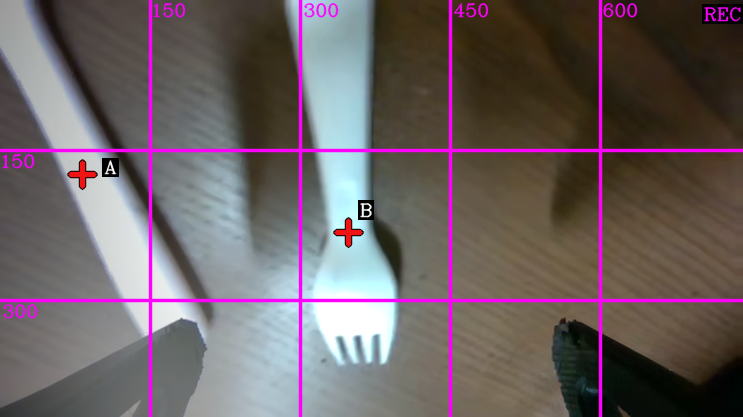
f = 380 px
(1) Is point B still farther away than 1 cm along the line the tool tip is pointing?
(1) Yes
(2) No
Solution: (1) Yes
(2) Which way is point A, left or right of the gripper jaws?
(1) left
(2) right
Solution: (1) left
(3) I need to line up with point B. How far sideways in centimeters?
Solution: 0.7 cm left
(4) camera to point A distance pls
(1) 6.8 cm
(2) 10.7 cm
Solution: (2) 10.7 cm
